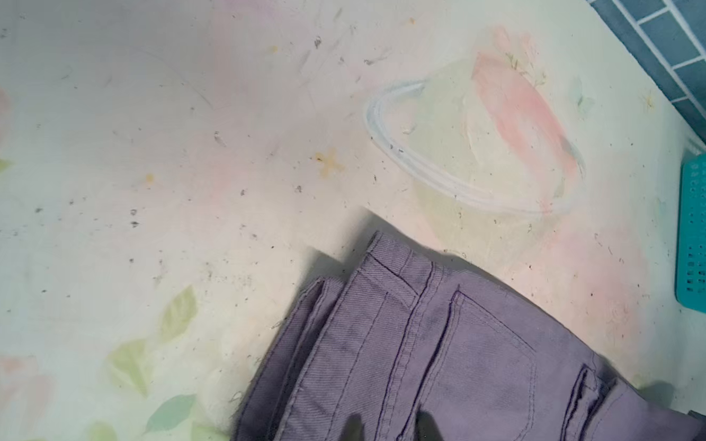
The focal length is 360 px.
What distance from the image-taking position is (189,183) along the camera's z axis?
23.2cm

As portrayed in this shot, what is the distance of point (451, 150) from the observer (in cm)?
30.6

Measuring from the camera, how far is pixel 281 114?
254 millimetres

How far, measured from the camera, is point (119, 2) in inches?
8.73

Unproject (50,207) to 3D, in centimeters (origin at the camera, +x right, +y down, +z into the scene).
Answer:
(-15.8, -0.7, 20.7)

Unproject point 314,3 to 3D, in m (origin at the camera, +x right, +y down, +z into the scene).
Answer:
(-0.027, -0.151, 0.265)

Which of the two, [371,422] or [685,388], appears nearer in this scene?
[371,422]

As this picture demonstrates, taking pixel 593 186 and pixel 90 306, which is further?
pixel 593 186

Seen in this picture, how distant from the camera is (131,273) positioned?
0.219m

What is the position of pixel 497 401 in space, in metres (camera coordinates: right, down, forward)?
(0.125, 0.145, 0.298)

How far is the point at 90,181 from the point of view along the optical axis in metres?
0.214

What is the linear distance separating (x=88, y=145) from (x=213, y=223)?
7.5 cm

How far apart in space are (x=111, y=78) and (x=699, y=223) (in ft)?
2.083

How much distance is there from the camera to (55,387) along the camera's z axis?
0.206 m

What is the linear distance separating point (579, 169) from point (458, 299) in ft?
0.735

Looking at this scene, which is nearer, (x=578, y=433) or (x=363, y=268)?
(x=363, y=268)

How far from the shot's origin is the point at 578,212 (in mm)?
370

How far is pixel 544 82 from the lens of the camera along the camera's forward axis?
1.181ft

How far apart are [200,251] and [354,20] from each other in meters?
0.195

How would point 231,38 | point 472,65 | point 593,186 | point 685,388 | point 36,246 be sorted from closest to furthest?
point 36,246
point 231,38
point 472,65
point 593,186
point 685,388

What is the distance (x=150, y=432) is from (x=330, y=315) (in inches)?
4.55

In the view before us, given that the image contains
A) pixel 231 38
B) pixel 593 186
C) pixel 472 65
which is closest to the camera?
pixel 231 38

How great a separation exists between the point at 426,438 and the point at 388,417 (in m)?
0.191
